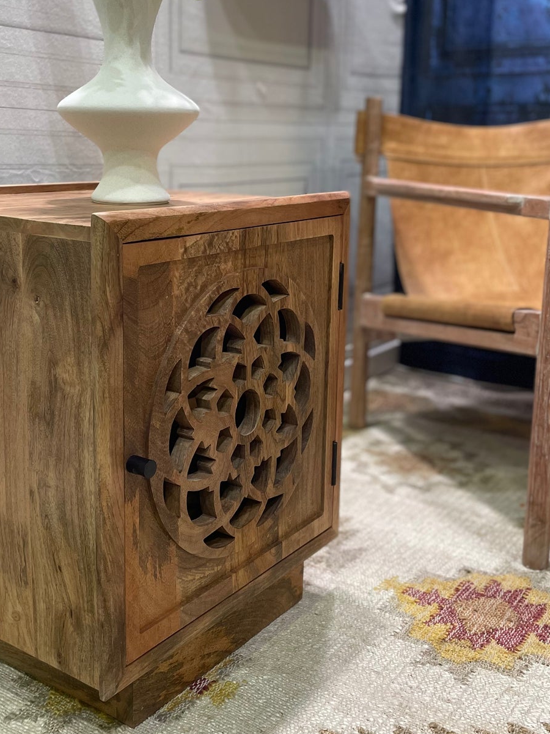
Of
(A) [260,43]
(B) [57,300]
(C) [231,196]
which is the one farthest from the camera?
(A) [260,43]

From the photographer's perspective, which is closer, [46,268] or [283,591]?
[46,268]

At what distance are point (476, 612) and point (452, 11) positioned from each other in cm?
174

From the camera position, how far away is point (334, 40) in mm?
2189

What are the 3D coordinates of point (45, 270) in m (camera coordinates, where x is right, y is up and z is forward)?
(-0.24, 0.10, 0.90)

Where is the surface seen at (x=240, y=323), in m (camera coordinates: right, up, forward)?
(-0.04, 0.05, 1.04)

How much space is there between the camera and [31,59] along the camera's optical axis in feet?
4.41

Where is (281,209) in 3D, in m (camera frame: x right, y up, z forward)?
(0.01, 0.20, 1.07)

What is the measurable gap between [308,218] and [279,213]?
72 millimetres

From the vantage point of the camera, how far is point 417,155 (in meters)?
2.03

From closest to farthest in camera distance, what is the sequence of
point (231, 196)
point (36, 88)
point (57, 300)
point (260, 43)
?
point (57, 300) < point (231, 196) < point (36, 88) < point (260, 43)

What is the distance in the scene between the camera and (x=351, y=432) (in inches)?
82.6

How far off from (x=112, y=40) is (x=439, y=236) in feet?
3.98

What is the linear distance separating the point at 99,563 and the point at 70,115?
51 cm

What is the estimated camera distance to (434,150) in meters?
2.05

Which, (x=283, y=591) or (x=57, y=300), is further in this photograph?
(x=283, y=591)

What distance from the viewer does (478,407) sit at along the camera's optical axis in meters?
2.31

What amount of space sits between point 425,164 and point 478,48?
0.55 metres

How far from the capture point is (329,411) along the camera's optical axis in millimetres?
1276

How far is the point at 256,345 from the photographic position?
108 centimetres

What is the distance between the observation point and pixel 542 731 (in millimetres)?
1072

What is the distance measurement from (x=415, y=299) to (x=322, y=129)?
62cm

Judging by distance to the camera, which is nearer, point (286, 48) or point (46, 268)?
point (46, 268)
